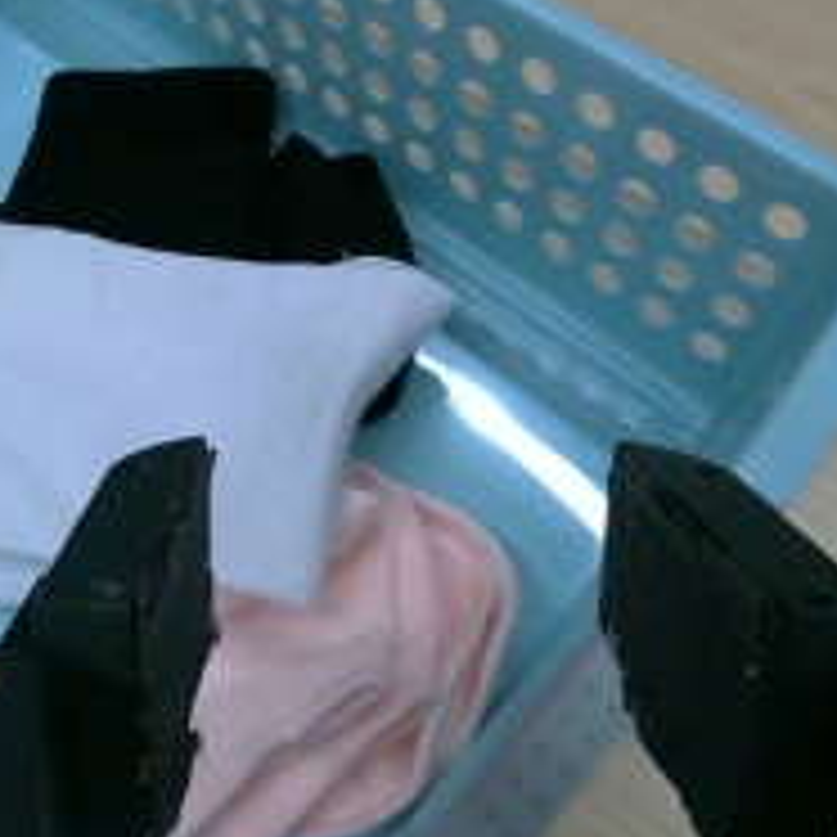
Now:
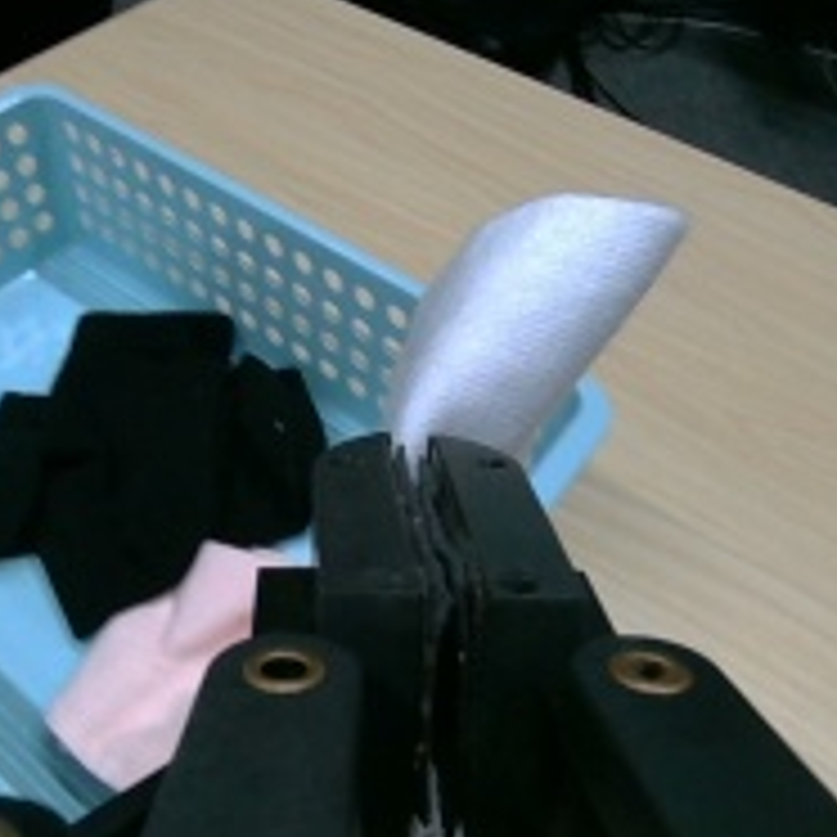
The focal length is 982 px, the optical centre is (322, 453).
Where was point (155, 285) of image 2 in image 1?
[161, 27]
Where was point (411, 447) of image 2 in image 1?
moved
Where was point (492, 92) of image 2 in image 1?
out of view
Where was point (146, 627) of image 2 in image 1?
hidden
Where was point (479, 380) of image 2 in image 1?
moved
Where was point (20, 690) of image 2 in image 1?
out of view
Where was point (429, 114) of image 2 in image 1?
out of view
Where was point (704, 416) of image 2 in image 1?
out of view
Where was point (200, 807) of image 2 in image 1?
on the gripper
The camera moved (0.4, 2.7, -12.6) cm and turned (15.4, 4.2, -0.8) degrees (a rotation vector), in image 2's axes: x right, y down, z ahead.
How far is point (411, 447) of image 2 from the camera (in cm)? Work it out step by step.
Match in image 1: it moved, so can't triangulate
Estimated depth: about 11.9 cm
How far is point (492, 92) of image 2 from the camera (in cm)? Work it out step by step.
Match in image 1: out of view, so can't triangulate
Estimated depth: about 56.8 cm
